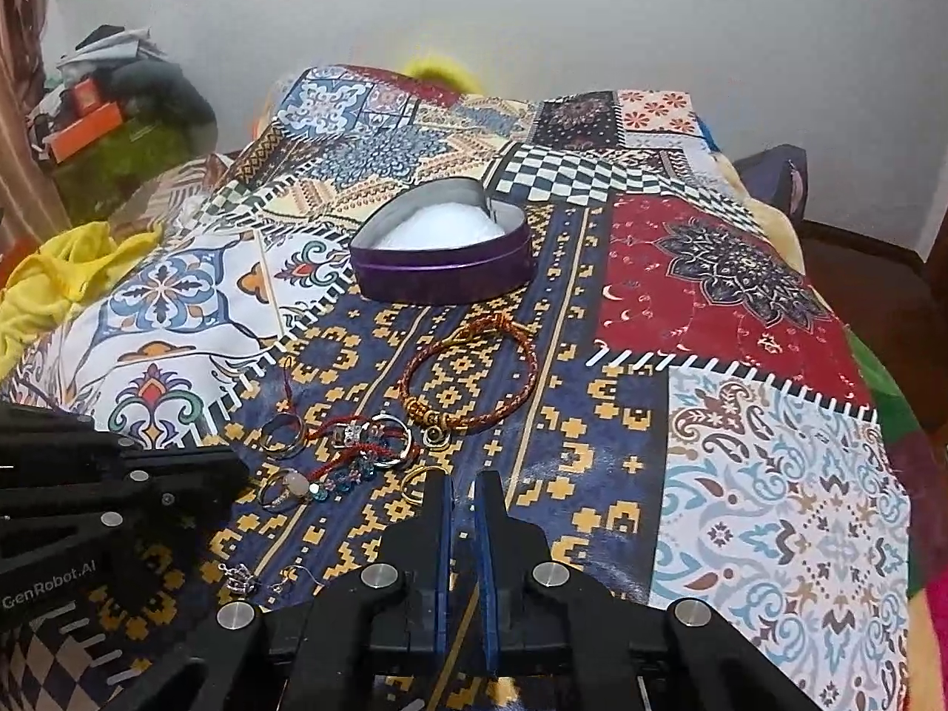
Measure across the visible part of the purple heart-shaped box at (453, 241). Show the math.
Physical size ≈ 9.8 cm
Opposite edges: (350, 255), (529, 231)
Size in pixels = √((529 − 350)² + (255 − 231)²) = 181 px
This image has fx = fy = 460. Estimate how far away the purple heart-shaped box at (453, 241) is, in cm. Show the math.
Distance from the camera = focal length × physical size / size in pixels = 460 × 9.8 / 181 = 24.9 cm
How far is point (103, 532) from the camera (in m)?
0.093
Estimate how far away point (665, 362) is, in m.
0.183
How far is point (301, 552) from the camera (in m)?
0.144
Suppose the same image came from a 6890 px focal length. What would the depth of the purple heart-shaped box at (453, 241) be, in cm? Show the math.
Distance from the camera = focal length × physical size / size in pixels = 6890 × 9.8 / 181 = 373.0 cm
